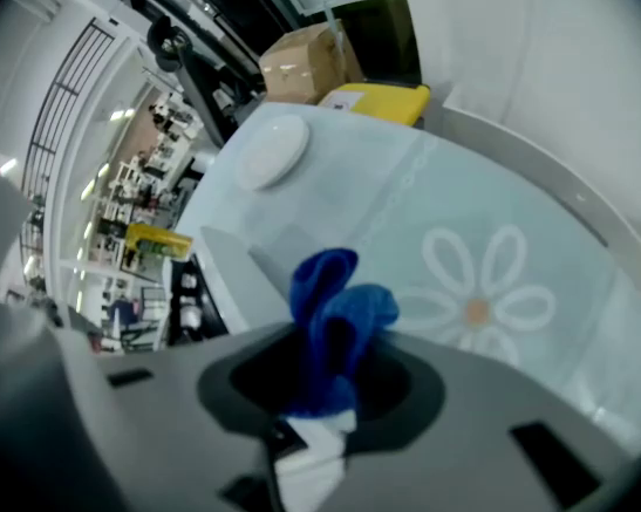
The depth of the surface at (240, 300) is 14.0 centimetres.
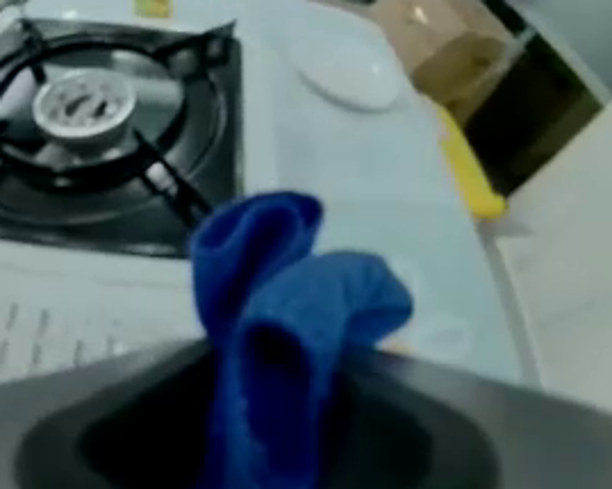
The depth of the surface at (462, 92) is 108.2 centimetres.
